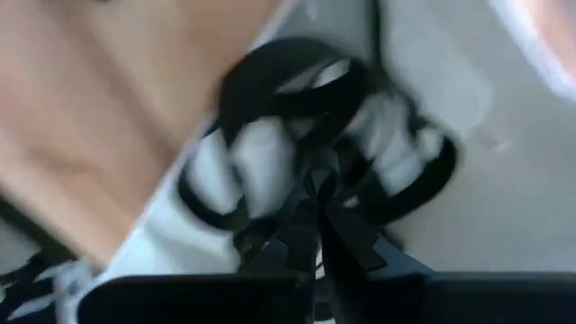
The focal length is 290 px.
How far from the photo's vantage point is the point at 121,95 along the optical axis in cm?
13.3

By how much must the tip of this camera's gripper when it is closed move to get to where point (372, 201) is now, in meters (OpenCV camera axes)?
(0.035, 0.004, 0.058)

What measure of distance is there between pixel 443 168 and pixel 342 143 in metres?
0.06

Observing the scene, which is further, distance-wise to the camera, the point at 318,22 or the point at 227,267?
the point at 227,267

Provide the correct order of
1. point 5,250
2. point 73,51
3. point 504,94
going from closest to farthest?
point 73,51 < point 504,94 < point 5,250

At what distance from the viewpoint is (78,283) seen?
18.9cm

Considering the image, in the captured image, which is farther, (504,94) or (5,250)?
(5,250)

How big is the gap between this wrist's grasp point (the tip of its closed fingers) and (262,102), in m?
0.06

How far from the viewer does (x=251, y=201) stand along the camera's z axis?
165 mm

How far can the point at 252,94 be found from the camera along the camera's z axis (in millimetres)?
132

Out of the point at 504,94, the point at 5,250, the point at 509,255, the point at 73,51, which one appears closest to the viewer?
the point at 73,51

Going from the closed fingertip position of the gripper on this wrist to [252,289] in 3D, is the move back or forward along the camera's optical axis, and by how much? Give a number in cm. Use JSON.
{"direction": "back", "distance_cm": 7.5}

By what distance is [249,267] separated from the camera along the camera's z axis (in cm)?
6.0

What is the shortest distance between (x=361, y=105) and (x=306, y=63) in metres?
0.03

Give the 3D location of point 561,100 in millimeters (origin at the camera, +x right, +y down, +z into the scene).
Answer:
(149, -34, 162)

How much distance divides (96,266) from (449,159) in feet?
0.76

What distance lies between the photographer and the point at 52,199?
0.16m

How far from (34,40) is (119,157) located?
0.193 ft

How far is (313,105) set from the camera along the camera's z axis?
0.452 ft

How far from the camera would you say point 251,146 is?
14.8 cm

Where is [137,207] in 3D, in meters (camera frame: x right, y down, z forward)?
(-0.091, 0.026, 0.169)

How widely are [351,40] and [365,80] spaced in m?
0.02

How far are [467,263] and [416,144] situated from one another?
144mm

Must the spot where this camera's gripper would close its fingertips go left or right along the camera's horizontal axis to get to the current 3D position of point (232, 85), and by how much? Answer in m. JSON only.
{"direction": "left", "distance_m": 0.038}

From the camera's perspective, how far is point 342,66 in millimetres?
131

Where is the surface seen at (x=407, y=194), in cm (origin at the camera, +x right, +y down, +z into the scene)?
(6.6, 1.9, 16.8)

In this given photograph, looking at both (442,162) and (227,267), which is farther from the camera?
(227,267)
